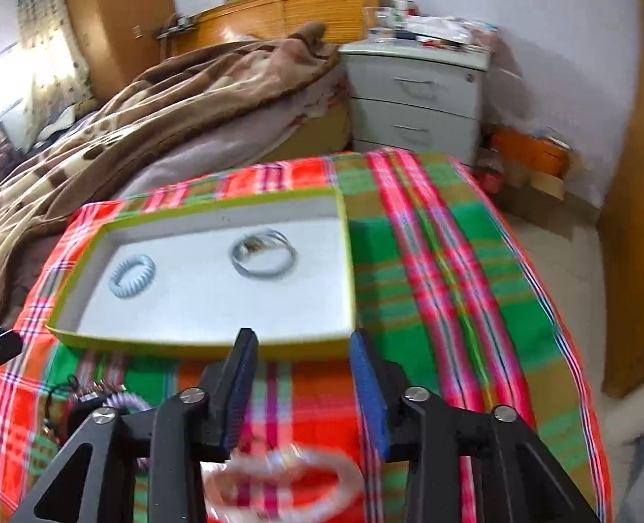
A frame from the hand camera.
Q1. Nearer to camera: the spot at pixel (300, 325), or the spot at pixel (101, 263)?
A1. the spot at pixel (300, 325)

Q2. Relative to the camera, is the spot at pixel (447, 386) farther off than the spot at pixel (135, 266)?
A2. nope

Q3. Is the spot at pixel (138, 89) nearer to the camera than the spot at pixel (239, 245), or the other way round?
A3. the spot at pixel (239, 245)

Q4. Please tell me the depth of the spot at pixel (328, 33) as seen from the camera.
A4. 993 millimetres

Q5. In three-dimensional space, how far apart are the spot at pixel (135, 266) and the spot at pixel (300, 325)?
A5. 192 millimetres

